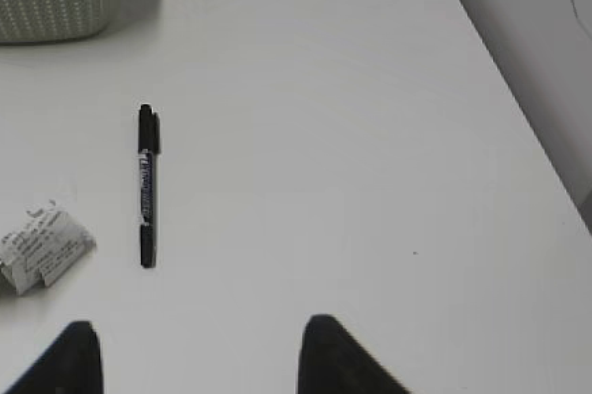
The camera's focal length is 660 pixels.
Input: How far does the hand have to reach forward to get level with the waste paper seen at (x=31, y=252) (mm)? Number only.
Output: 237
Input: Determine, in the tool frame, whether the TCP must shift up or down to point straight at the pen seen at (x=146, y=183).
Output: down
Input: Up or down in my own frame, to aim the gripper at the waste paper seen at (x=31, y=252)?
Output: down
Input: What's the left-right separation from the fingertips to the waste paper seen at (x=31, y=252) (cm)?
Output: left 9.2
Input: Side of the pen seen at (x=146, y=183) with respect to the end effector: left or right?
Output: left
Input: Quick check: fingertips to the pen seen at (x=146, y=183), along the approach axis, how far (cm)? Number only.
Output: 31.1
